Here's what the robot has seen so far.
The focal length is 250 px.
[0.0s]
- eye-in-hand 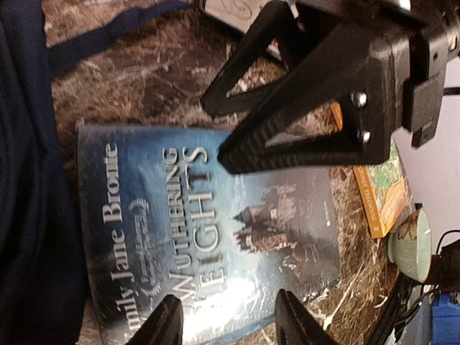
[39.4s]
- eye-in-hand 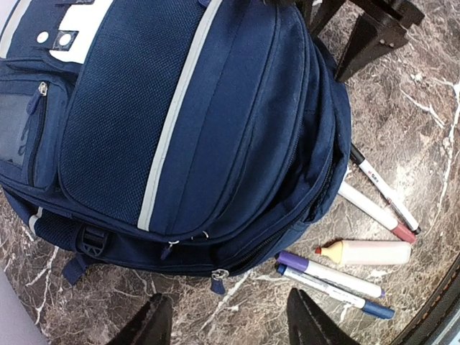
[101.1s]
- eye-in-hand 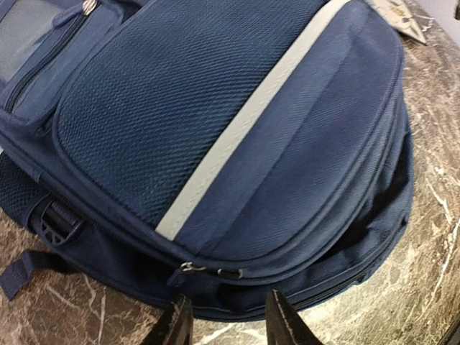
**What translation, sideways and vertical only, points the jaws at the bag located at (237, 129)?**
3 millimetres right and 60 millimetres up.

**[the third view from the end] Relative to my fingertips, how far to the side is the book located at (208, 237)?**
Something like 12 millimetres left.

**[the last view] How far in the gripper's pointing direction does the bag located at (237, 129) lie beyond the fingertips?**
Roughly 46 millimetres ahead of the tips.

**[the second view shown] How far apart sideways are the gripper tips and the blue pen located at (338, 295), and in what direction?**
Looks like 108 millimetres right.

